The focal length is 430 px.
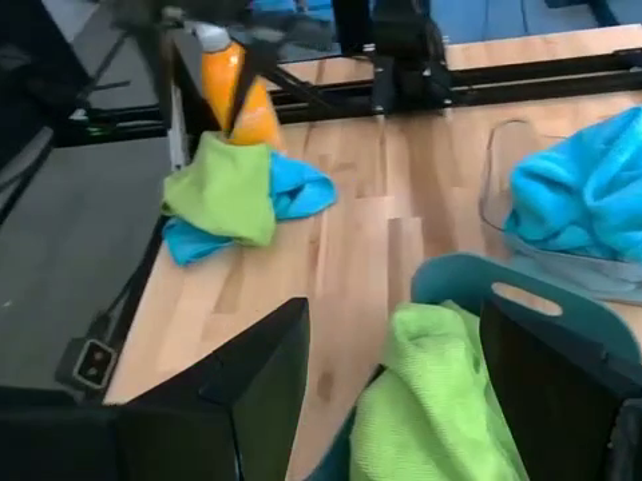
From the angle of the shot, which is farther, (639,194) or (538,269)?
(538,269)

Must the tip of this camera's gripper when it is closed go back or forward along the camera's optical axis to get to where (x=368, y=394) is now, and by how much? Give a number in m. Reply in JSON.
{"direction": "forward", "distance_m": 0.198}

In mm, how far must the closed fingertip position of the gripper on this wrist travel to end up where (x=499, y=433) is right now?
262

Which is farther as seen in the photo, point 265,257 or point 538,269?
point 265,257

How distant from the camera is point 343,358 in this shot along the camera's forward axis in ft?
1.53

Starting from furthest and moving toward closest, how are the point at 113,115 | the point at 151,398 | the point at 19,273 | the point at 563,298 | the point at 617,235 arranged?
1. the point at 19,273
2. the point at 113,115
3. the point at 617,235
4. the point at 563,298
5. the point at 151,398

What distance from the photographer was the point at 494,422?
1.023ft

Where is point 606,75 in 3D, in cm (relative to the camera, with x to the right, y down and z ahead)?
(44.4, -25.8, 63.2)

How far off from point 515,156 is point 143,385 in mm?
556

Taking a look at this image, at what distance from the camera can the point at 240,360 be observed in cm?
7.2

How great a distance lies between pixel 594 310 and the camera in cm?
32.5

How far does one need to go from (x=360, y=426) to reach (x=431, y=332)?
0.286ft

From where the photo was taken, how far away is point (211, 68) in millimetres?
544

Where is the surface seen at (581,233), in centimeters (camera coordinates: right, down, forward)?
(26.0, -0.7, 41.0)

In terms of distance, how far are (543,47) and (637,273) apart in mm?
516

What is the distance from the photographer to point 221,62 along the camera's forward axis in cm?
53.8

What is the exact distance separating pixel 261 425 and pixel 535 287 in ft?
1.12

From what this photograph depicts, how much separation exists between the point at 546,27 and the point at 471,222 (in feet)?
7.50

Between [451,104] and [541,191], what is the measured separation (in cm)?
28.9

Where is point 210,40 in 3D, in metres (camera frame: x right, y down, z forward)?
(-0.130, -0.237, 0.524)

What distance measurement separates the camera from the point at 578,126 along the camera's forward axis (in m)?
0.60

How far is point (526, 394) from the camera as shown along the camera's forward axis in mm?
79

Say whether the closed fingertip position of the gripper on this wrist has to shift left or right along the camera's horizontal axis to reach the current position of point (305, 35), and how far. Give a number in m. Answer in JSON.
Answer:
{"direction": "left", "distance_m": 0.032}

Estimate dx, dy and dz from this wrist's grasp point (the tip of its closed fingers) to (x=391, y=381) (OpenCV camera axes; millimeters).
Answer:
(30, 82, 197)

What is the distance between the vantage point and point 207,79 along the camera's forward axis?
21.89 inches

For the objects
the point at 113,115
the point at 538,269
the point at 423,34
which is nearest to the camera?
the point at 538,269

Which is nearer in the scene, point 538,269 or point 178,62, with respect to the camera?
point 538,269
